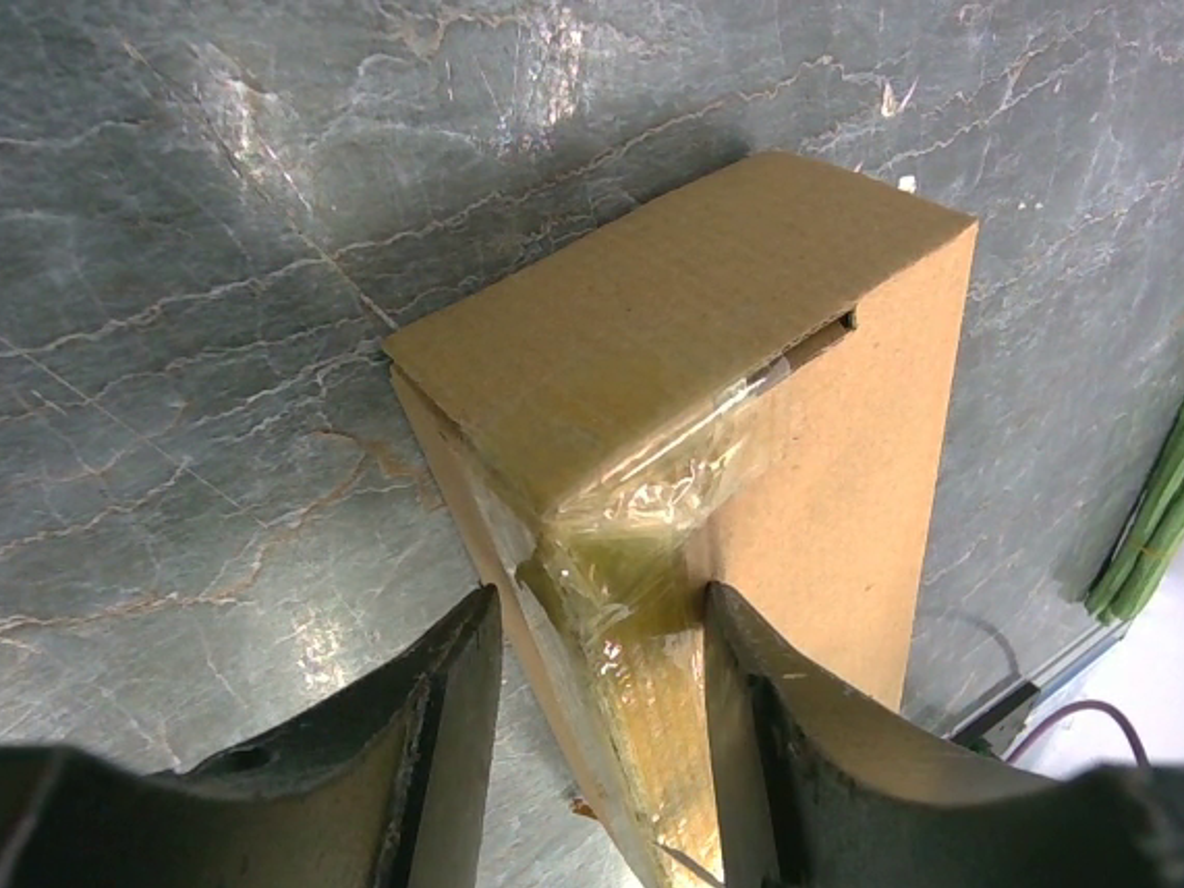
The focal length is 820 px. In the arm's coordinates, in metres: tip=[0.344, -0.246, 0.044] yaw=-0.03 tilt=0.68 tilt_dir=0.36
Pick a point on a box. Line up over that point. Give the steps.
Box: at (701, 395)
Where the gripper would land: (597, 606)
Gap right in the image ≈ 0.008 m
Gap up in the image ≈ 0.048 m
Image right, in the arm's axes = (cos(yaw), sin(yaw)) = (cos(-0.03), sin(-0.03)) = (1.000, -0.030)
Image up, in the arm's axes = (-sin(yaw), cos(yaw)) = (0.030, 1.000)
Move = gap right * image right + gap up * image up = 0.008 * (1.000, -0.030) + 0.048 * (0.030, 1.000) = (0.009, 0.048) m
New position = tip + move = (0.344, -0.246) + (0.009, 0.048) = (0.353, -0.198) m
Distance to move = sqrt(0.009^2 + 0.048^2) = 0.049 m
Lined up to begin with (within 0.02 m)? 0.049 >= 0.02, so no
